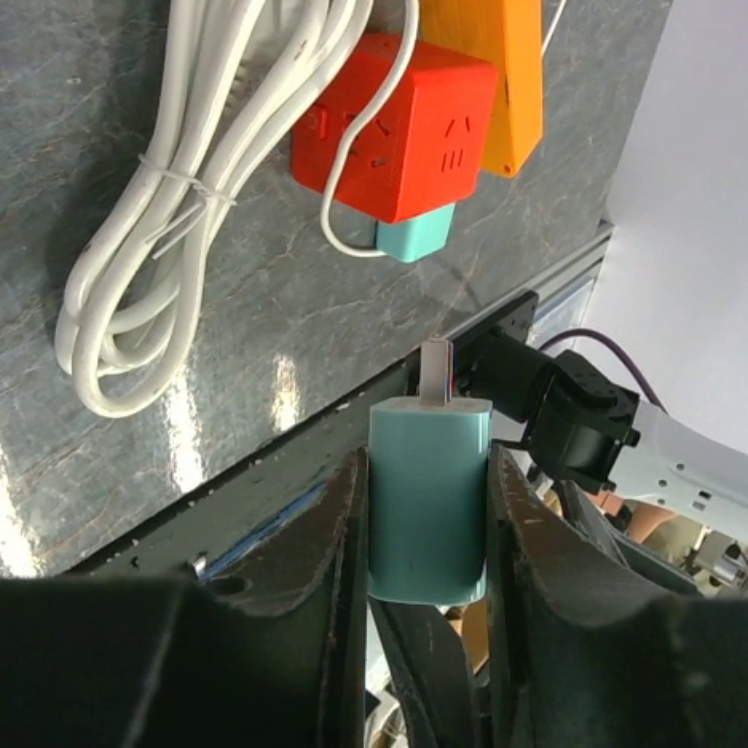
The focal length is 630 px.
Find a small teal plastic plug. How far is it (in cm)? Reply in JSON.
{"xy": [429, 493], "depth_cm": 13.4}
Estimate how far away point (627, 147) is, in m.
0.692
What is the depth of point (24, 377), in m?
0.211
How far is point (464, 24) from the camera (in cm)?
27.8
